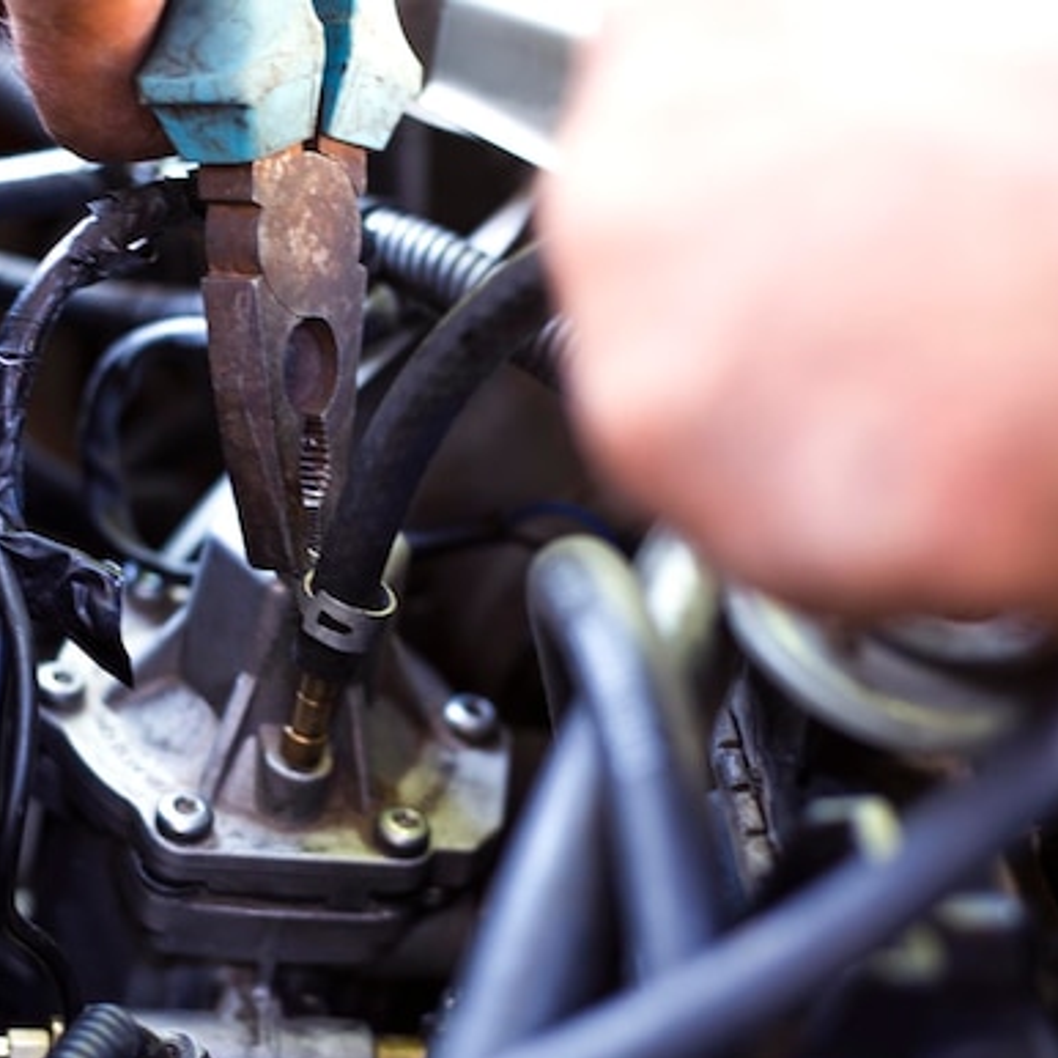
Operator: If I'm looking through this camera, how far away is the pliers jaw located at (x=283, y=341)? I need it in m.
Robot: The pliers jaw located at (x=283, y=341) is at a depth of 0.466 meters.
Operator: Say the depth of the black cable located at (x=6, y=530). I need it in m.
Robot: From the viewpoint of this photo, the black cable located at (x=6, y=530) is 0.461 meters away.
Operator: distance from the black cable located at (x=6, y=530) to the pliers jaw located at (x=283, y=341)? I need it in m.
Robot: The black cable located at (x=6, y=530) and the pliers jaw located at (x=283, y=341) are 0.055 meters apart.
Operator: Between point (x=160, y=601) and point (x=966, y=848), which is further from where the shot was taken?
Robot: Of point (x=966, y=848) and point (x=160, y=601), the one sitting further away is point (x=160, y=601).
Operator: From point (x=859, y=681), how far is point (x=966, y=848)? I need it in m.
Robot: distance from point (x=859, y=681) to point (x=966, y=848) is roughly 0.028 meters
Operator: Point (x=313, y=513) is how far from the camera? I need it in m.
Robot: Seen from the camera, point (x=313, y=513) lies at a depth of 0.481 meters.
